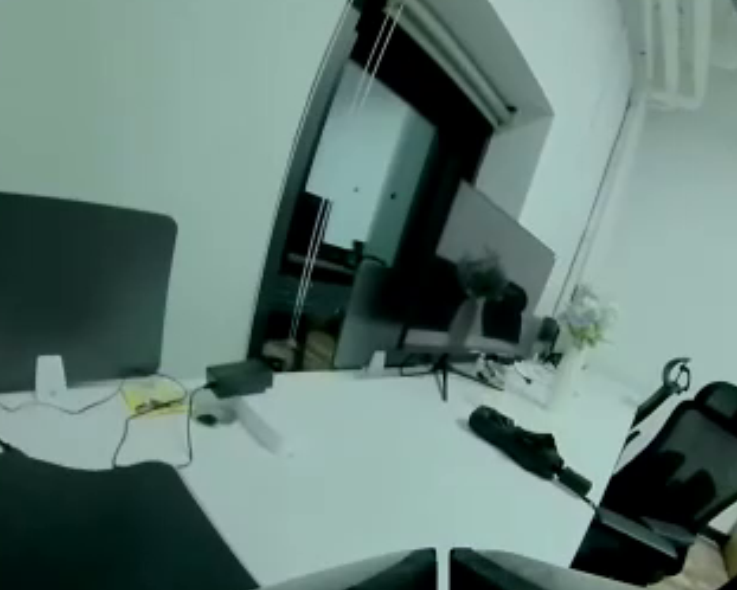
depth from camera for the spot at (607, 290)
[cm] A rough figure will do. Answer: 226 cm
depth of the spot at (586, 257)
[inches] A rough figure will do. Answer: 86 in
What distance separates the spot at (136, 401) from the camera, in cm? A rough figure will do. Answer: 47 cm
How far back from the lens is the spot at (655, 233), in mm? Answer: 2092 mm
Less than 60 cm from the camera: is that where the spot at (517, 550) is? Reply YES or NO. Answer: YES
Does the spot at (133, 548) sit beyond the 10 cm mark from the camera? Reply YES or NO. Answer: YES
